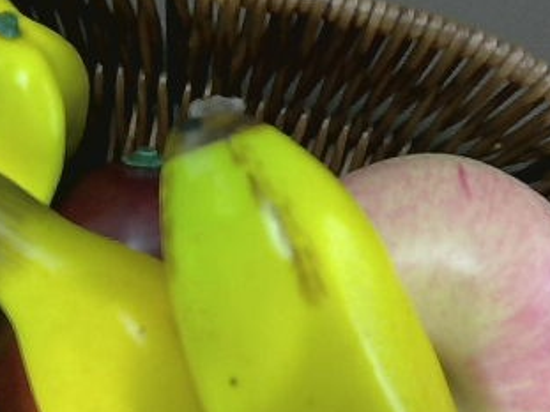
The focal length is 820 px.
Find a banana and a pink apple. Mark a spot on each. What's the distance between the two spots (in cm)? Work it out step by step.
Banana: pixel (306, 347), depth ≈ 12.1 cm
Pink apple: pixel (492, 266), depth ≈ 15.7 cm
Offset in the image plane ≈ 3.5 cm
Depth offset = 15.7 - 12.1 = 3.6 cm
Distance = √(offset in the image plane² + depth offset²) = √(3.5² + 3.6²) = 5.0 cm
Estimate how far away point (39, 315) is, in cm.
13.5
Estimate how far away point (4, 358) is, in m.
0.17
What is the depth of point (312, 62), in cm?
19.8
